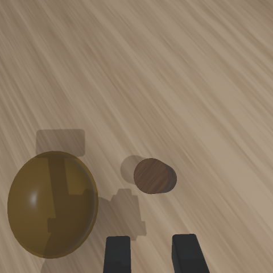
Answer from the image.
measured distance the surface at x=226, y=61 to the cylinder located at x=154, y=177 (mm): 157
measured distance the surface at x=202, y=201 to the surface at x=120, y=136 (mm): 114
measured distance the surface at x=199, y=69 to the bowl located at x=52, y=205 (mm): 231
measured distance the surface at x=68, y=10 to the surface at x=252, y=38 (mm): 243
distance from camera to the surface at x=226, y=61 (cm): 28.2
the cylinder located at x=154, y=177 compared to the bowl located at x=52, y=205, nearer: cylinder
